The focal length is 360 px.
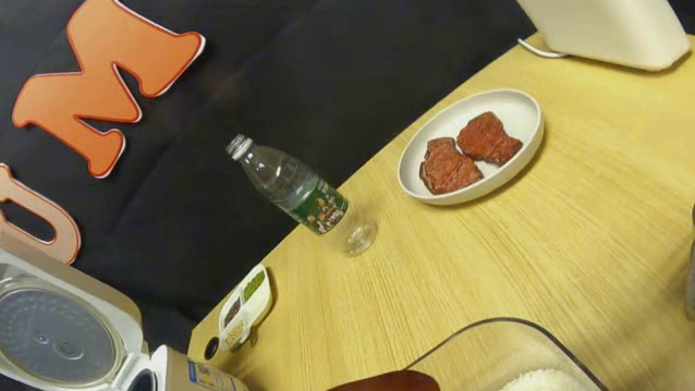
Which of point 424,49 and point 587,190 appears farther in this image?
point 424,49

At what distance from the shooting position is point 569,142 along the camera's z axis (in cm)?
30.8

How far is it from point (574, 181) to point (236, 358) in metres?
0.558

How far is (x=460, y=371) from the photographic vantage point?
0.738 ft

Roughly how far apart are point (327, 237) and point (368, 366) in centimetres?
18.8

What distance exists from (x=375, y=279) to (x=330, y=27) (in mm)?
458

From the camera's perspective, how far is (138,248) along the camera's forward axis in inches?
26.47

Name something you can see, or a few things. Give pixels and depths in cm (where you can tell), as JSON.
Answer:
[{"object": "wooden table", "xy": [588, 220], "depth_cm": 23.5}, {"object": "water bottle", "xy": [301, 191]}]

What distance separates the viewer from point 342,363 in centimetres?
32.4

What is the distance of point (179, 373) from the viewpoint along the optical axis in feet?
0.916

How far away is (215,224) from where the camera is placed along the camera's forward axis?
68.1 centimetres

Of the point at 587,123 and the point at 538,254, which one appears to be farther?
the point at 587,123

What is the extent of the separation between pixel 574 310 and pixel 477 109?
13.26 inches

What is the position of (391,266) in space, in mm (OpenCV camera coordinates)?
(51, 91, 386)

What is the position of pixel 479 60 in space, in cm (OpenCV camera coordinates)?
(23.9, -29.7, 57.3)

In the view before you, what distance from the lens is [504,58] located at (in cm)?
54.2

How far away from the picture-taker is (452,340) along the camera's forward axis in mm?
253

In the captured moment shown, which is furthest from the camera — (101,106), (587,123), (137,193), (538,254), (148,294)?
(148,294)
